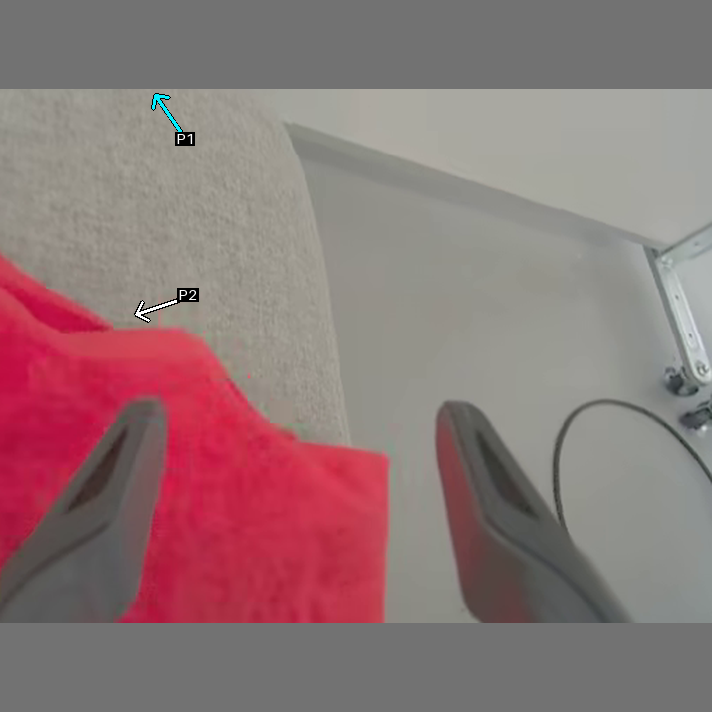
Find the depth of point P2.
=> 9.5 in, roughly.
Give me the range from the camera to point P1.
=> 11.6 in from the camera.
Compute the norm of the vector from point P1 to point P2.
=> Looks like 4.6 in.
